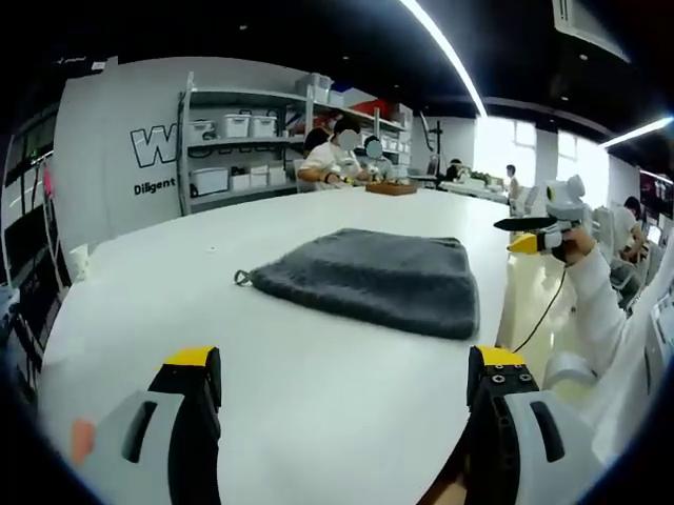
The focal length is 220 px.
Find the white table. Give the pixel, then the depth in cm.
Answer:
(263, 410), 15.1 cm

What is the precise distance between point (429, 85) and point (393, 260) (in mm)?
4924

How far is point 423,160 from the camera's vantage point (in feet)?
17.740

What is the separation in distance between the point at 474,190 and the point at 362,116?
212.8 centimetres

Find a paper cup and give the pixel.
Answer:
(79, 260)

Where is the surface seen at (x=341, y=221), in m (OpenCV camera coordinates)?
(0.002, -0.101, 0.729)

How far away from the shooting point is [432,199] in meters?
1.313

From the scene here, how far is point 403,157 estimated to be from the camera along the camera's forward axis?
4710 mm

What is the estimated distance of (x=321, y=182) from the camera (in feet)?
5.853

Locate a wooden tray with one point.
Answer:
[392,188]

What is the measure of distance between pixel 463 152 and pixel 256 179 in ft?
17.276

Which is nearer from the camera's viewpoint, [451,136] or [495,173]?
[495,173]

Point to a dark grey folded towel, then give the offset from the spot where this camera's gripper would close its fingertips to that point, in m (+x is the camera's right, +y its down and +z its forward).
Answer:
(369,279), offset (0.044, -0.010, 0.200)

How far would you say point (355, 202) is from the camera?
108.6cm

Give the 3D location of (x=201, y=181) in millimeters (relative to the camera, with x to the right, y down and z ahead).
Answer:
(-1448, -733, 1909)

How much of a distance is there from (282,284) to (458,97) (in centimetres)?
562.5

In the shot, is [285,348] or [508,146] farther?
[508,146]

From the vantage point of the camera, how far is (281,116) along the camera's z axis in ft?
8.912

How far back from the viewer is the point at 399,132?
445.2cm

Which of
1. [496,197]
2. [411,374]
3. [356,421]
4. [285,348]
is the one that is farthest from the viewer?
[496,197]

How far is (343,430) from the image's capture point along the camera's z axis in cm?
13.8

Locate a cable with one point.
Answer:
[548, 309]
